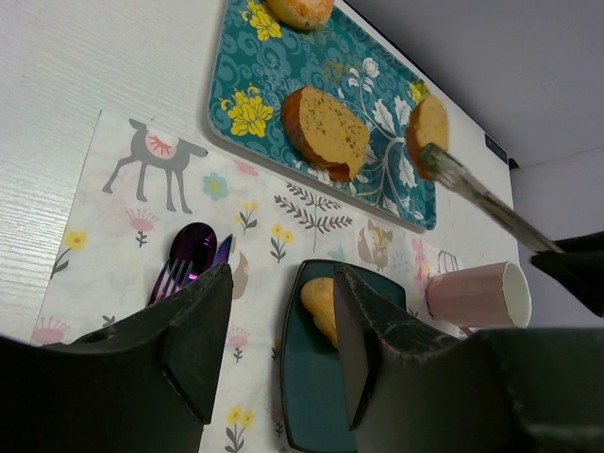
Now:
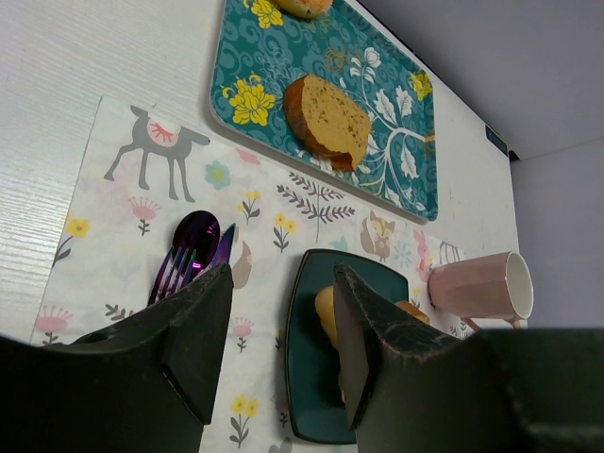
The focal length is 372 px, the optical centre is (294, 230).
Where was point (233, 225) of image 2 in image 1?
[230, 235]
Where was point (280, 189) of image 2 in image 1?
[278, 199]
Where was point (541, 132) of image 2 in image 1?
[540, 140]
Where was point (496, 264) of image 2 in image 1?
[494, 274]
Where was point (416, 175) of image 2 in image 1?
[414, 184]
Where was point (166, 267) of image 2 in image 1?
[163, 278]
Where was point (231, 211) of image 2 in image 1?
[228, 222]
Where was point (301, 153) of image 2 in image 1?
[299, 164]
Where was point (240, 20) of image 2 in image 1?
[238, 33]
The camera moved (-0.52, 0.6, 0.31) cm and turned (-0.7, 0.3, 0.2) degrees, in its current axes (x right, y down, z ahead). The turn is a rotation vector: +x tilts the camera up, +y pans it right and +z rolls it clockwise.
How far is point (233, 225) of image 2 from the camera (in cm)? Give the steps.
Match in image 1: (230, 235)
Lens distortion: small
Corrected for the turn = (230, 235) rotated by (0.7, -0.3, -0.2) degrees = (228, 231)
Shift in y = 231 - 225 = 6 px, too small to triangulate
Estimated depth ≈ 33.9 cm
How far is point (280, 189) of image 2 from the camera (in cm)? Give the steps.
Match in image 1: (278, 199)
Lens distortion: small
Corrected for the turn = (278, 199) rotated by (0.7, -0.3, -0.2) degrees = (276, 194)
Shift in y = 194 - 189 = 5 px, too small to triangulate
Estimated depth ≈ 38.4 cm
